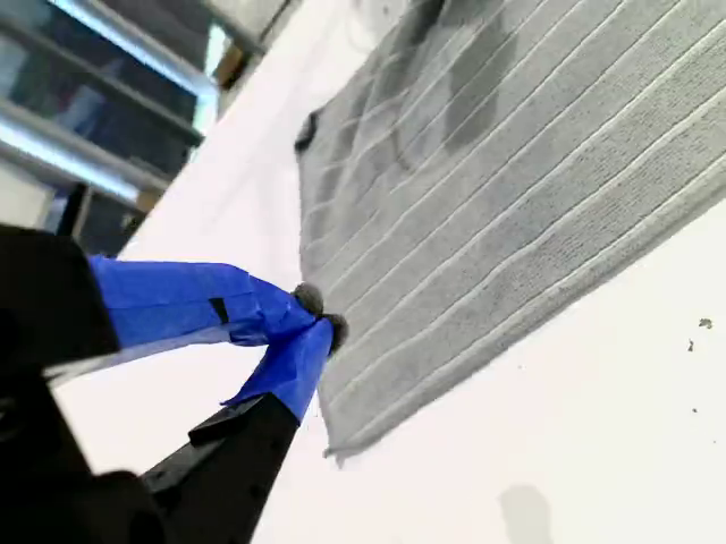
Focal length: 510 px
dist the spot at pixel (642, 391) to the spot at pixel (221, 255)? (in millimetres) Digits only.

355

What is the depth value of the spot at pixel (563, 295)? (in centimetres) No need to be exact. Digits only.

20

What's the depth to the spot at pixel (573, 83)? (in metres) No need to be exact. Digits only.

0.23

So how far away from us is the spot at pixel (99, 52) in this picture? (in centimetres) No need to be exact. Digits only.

227

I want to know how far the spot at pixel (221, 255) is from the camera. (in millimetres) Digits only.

444

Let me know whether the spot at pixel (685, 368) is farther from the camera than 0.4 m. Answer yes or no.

No

